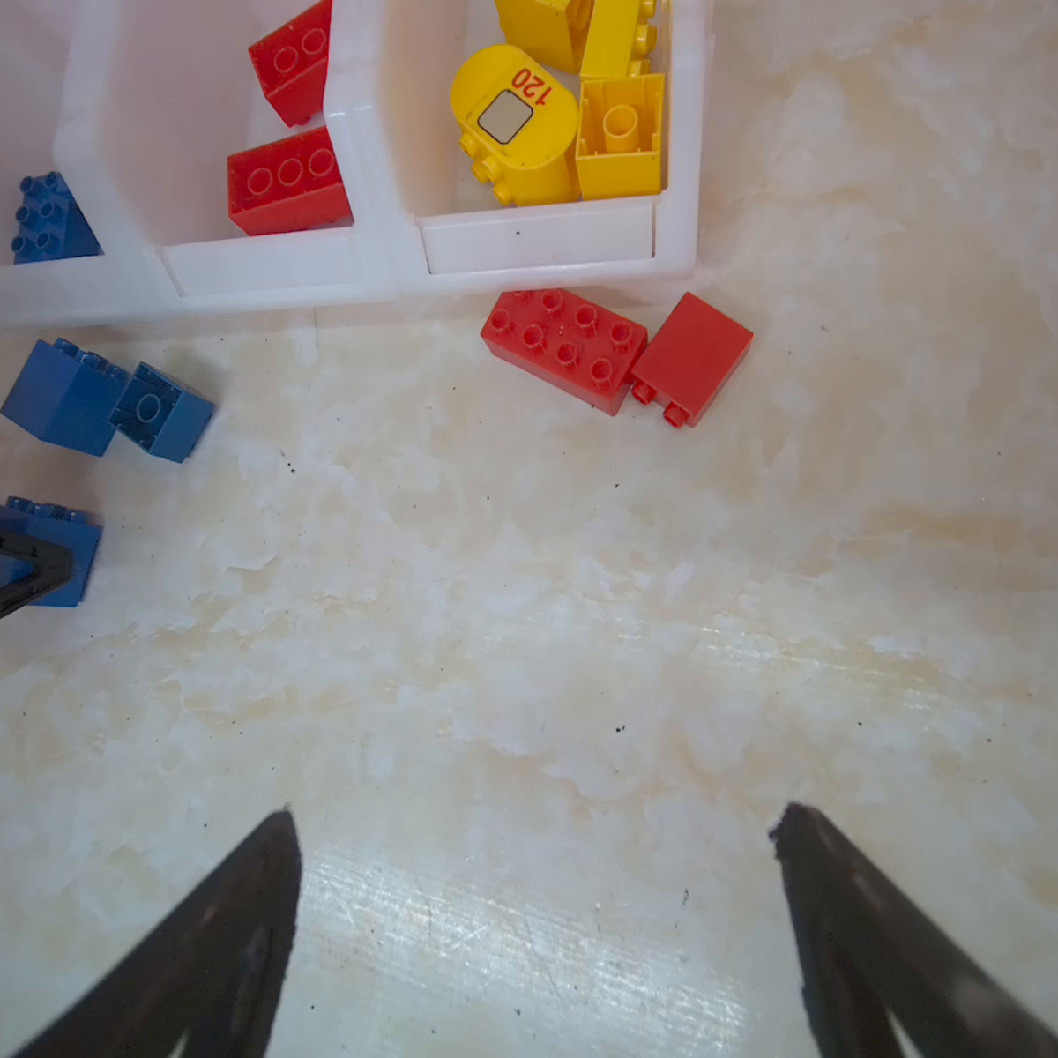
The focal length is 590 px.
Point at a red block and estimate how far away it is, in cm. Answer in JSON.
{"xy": [574, 343], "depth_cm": 24.1}
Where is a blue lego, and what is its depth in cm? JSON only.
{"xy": [163, 416], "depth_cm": 27.9}
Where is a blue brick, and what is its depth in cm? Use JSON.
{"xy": [63, 398], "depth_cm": 27.8}
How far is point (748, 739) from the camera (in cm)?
22.3
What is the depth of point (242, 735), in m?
0.27
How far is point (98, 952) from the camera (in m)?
0.26
